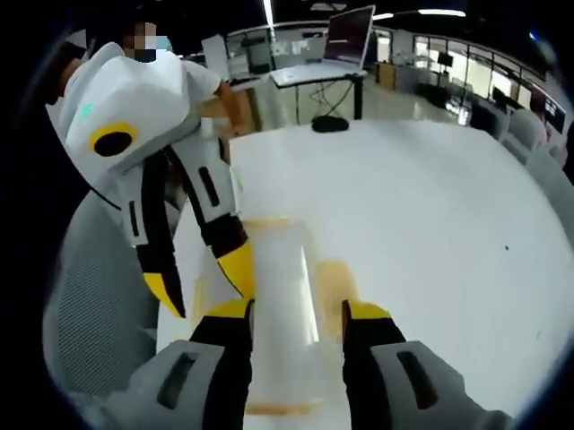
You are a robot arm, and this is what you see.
The z-distance from the camera to the container located at (282,304) is 7.8 inches.
The desk located at (309,73) lies at roughly 17.8 inches from the camera.
The camera sees the table located at (430,224) at a depth of 9.2 inches.
The camera is separated from the spot at pixel (218,144) by 4.1 inches.
distance from the spot at pixel (218,144) to the spot at pixel (250,229) is roughly 7.2 inches
From the lens, the spot at pixel (213,272) is about 9.2 inches away.
